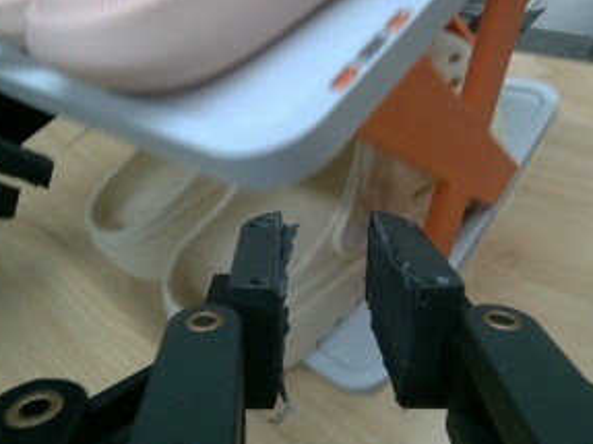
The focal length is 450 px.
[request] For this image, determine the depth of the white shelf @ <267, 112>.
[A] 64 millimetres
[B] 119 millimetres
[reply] [B] 119 millimetres
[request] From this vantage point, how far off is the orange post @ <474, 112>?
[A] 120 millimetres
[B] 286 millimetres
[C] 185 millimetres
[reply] [C] 185 millimetres
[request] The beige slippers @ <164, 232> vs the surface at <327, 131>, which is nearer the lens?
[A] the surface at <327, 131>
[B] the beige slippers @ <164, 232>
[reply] [A] the surface at <327, 131>
